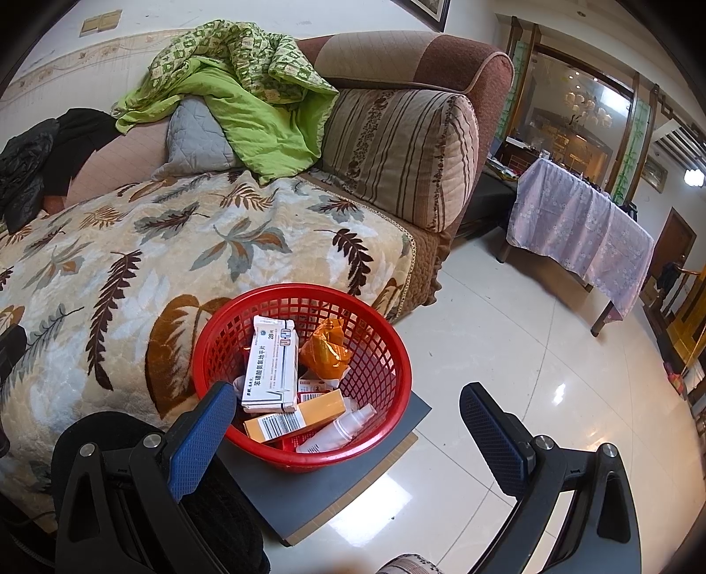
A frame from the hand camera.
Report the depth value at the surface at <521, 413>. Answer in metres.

0.74 m

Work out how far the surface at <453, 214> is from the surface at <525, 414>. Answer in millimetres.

719 mm

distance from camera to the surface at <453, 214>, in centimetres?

55 cm

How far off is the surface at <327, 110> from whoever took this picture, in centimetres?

66 cm

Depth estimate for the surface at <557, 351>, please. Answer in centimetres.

102 cm

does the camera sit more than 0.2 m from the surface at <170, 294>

yes

